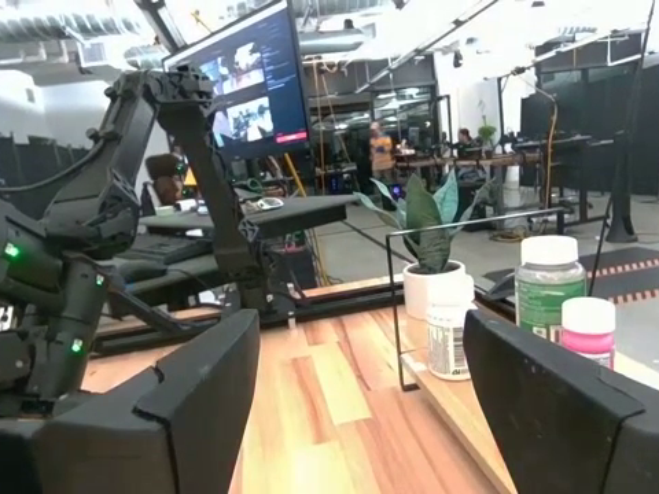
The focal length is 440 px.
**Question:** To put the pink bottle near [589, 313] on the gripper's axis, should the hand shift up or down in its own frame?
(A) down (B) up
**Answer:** (A) down

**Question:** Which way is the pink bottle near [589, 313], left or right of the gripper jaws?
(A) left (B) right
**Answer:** (B) right

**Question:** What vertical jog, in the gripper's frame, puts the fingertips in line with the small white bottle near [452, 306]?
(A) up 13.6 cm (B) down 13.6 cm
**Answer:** (B) down 13.6 cm

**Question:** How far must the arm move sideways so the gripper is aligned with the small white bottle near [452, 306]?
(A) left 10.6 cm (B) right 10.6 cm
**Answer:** (B) right 10.6 cm

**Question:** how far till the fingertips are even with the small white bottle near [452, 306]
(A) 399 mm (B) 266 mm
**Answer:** (B) 266 mm

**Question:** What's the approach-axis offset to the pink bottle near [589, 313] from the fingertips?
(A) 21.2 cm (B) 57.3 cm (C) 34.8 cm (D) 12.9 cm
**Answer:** (A) 21.2 cm

